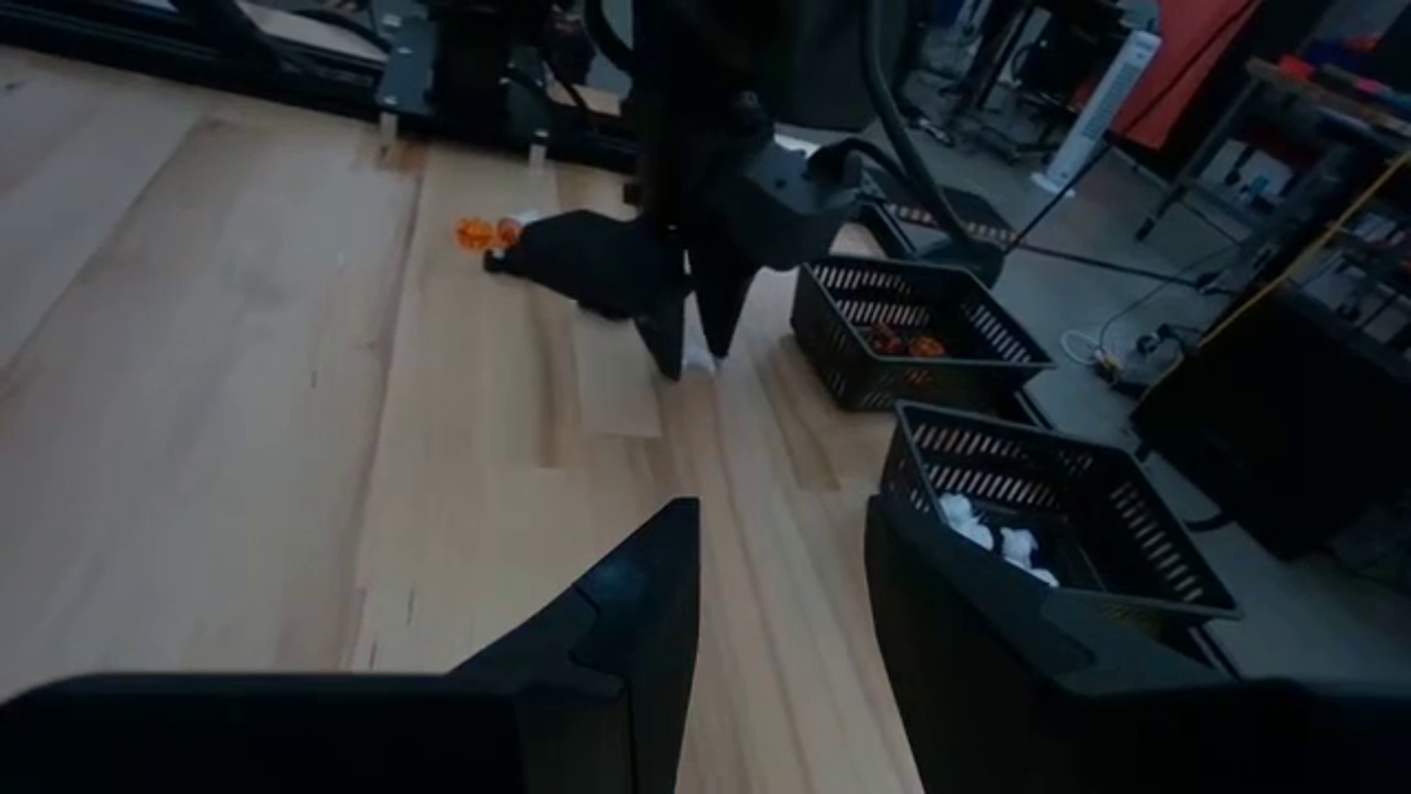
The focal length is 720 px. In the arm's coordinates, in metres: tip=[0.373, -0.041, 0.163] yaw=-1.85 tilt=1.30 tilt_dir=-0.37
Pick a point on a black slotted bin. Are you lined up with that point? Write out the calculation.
Black slotted bin: at (854, 290)
Spot straight below the gripper: below the picture
Error right in the picture: about 0.133 m
Error up in the picture: about 0.371 m
Picture right, in the arm's axes = (cos(yaw), sin(yaw)) = (cos(-1.85), sin(-1.85)) = (-0.276, -0.961)
Picture up, in the arm's axes = (-sin(yaw), cos(yaw)) = (0.961, -0.276)
Move = error right * picture right + error up * picture up = 0.133 * (-0.276, -0.961) + 0.371 * (0.961, -0.276) = (0.320, -0.230) m
Target = tip + move = (0.373, -0.041) + (0.320, -0.230) = (0.693, -0.271) m
Length of the move = sqrt(0.320^2 + (-0.230)^2) = 0.394 m
Lined up (within 0.02 m)? 0.394 >= 0.02, so no
